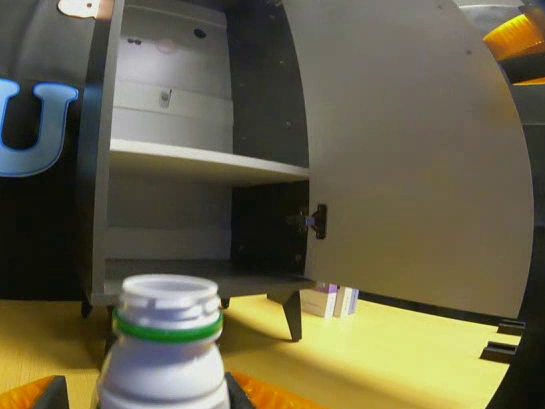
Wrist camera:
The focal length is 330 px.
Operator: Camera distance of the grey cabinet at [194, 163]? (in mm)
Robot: 437 millimeters
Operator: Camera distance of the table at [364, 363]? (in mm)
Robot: 483 millimeters
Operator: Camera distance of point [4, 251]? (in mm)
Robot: 540 millimeters
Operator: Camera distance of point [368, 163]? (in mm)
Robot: 467 millimeters
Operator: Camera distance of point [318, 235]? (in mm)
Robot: 527 millimeters
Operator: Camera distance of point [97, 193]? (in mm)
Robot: 324 millimeters
